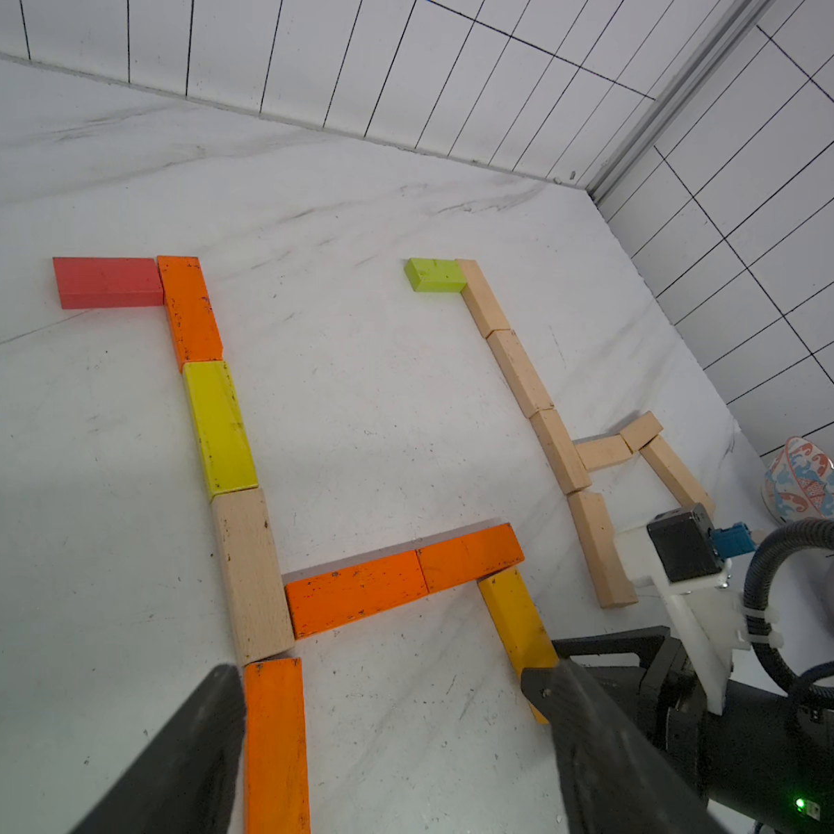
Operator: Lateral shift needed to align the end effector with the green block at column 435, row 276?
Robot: right: 4.9 centimetres
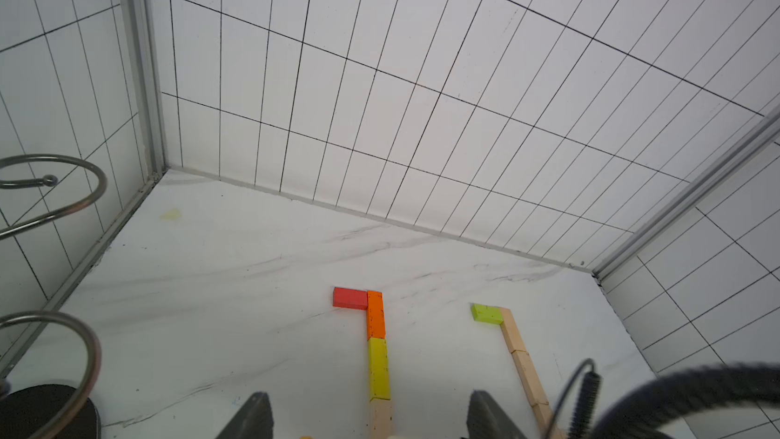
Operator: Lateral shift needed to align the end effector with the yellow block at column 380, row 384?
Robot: right: 2.5 centimetres
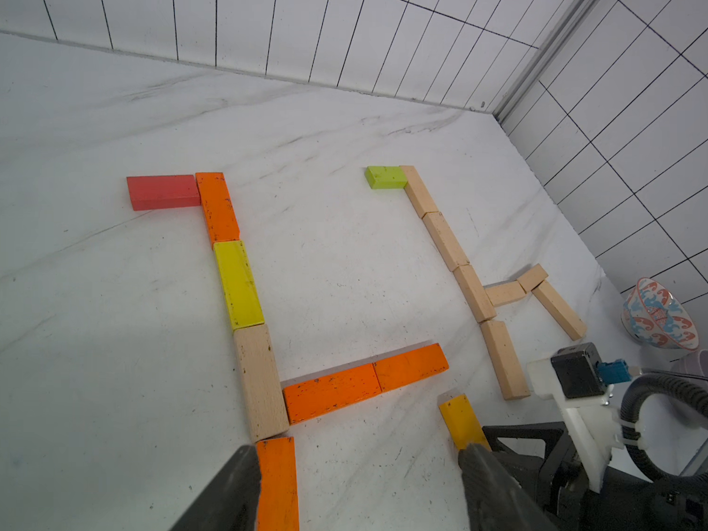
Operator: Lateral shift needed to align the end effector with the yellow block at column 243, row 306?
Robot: left: 10.1 centimetres
